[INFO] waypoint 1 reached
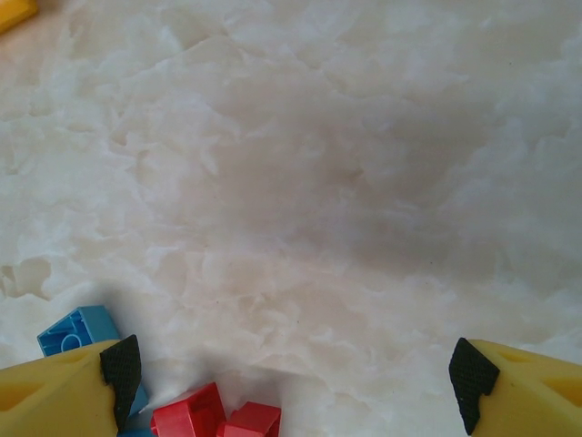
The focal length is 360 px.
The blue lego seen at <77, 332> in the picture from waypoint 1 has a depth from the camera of 0.195 m.
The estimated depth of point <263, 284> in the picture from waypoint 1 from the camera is 0.200 m.
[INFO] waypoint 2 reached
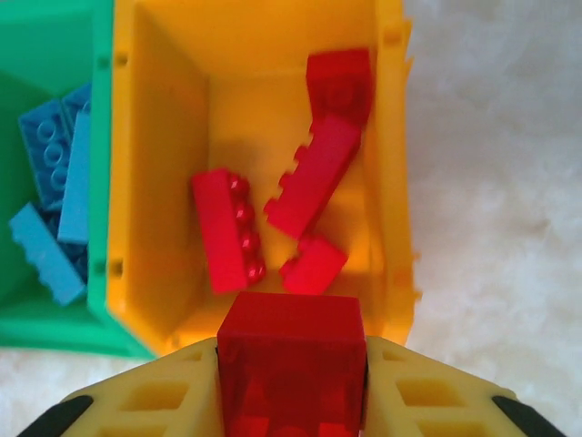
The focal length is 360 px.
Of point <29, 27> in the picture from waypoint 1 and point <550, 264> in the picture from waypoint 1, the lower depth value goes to point <550, 264> in the picture from waypoint 1.
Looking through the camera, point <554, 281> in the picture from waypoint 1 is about 0.170 m away.
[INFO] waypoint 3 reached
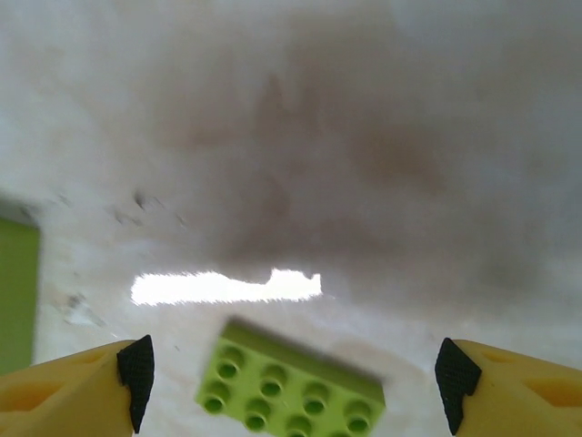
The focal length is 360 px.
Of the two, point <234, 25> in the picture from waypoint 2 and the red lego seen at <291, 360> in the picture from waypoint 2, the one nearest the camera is the red lego seen at <291, 360> in the picture from waypoint 2.
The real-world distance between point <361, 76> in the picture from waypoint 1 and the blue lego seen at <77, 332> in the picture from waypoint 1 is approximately 0.215 m.
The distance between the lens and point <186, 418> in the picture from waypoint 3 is 0.146 m.
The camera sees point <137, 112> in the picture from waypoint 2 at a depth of 0.152 m.
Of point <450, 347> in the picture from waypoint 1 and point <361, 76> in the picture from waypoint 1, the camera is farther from point <361, 76> in the picture from waypoint 1.
